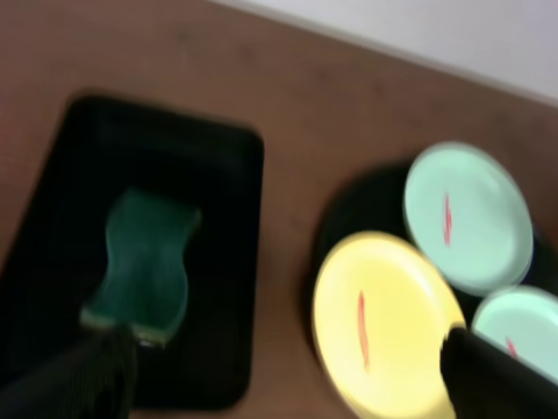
<question>Report the depth value at the sponge seen at [141, 261]. Answer in metres. Reply in plain English.</question>
<answer>Close to 0.317 m.</answer>
<question>Out of the point at [47, 63] and the point at [529, 205], which one is the farther away? Reply in plain English.</question>
<answer>The farther one is the point at [529, 205].</answer>
<question>Depth of the point at [288, 246] from the viewer, in metres? Reply in plain English.</question>
<answer>I'd say 0.392 m.</answer>
<question>Say the depth of the point at [102, 322]. Answer in metres. Reply in plain English.</question>
<answer>About 0.291 m.</answer>
<question>What's the distance to the point at [292, 289] from the camera position, in metres? Reply in plain English.</question>
<answer>Maybe 0.372 m.</answer>
<question>Please give distance of the sponge seen at [141, 261] from the point at [529, 205]. Answer in metres. Reply in plain English.</question>
<answer>My estimate is 0.539 m.</answer>
<question>The point at [13, 180]: less than 0.81 m from camera? Yes or no?</question>
<answer>Yes.</answer>
<question>distance camera the point at [403, 325]
Answer in metres. Reply in plain English.</question>
<answer>I'd estimate 0.380 m.</answer>
